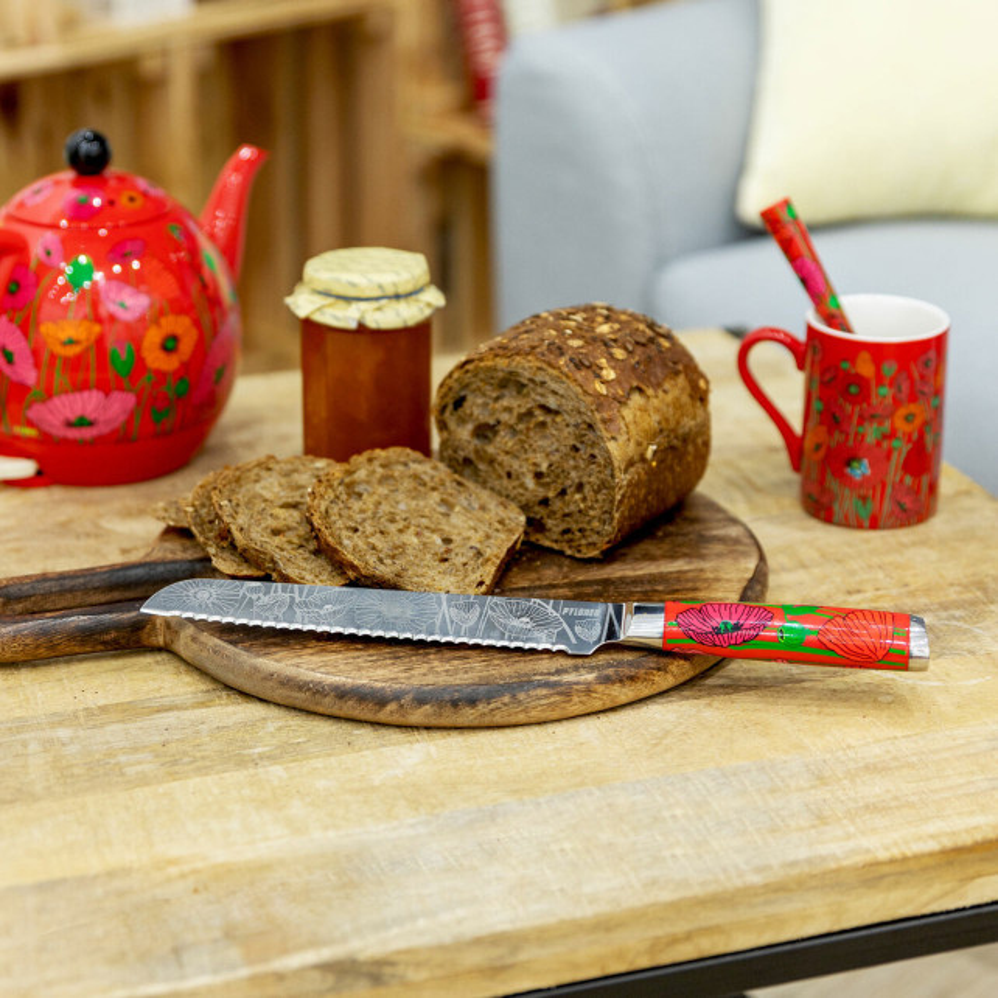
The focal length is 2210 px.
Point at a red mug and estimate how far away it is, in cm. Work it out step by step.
Position in the image: (866, 409)
Endpoints: (863, 294), (866, 527)
Span in the image = √((866 - 863)² + (527 - 294)²) = 233 px
True span ≈ 11.3 cm
Distance from the camera = focal length · true span / span in the image = 2210 · 11.3 / 233 = 107.2 cm
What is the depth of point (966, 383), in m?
1.34
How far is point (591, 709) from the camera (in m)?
0.92
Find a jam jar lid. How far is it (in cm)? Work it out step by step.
Position in the image: (366, 289)
Endpoints: (285, 299), (437, 289)
Span in the image = √((437 - 285)² + (299 - 289)²) = 152 px
True span ≈ 7.3 cm
Distance from the camera = focal length · true span / span in the image = 2210 · 7.3 / 152 = 106.1 cm
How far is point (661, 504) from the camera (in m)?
1.05
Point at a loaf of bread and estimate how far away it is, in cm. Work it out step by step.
Position in the image: (580, 423)
Endpoints: (434, 414), (708, 432)
Span in the image = √((708 - 434)² + (432 - 414)²) = 275 px
True span ≈ 12.8 cm
Distance from the camera = focal length · true span / span in the image = 2210 · 12.8 / 275 = 102.9 cm
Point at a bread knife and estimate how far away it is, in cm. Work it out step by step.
Position in the image: (565, 622)
Endpoints: (148, 603), (925, 641)
Span in the image = √((925 - 148)² + (641 - 603)²) = 778 px
True span ≈ 32.8 cm
Distance from the camera = focal length · true span / span in the image = 2210 · 32.8 / 778 = 93.2 cm
